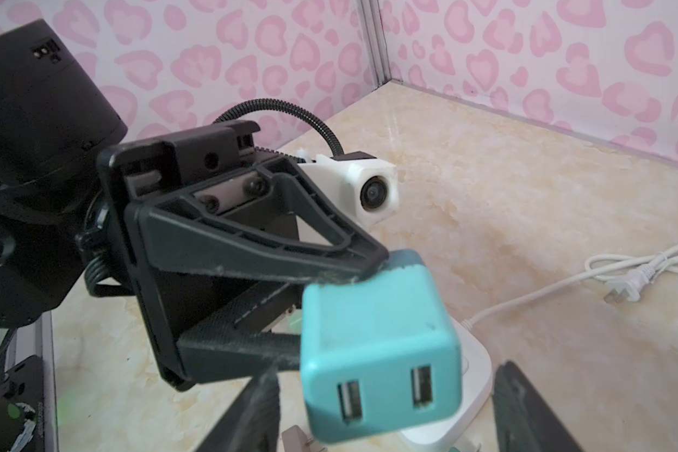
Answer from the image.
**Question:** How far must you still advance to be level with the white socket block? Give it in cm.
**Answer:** Around 14.2 cm

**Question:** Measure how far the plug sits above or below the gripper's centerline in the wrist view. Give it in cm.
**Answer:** 1.0 cm up

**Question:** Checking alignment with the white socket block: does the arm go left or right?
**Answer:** Right

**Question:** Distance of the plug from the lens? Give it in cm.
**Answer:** Around 9.1 cm

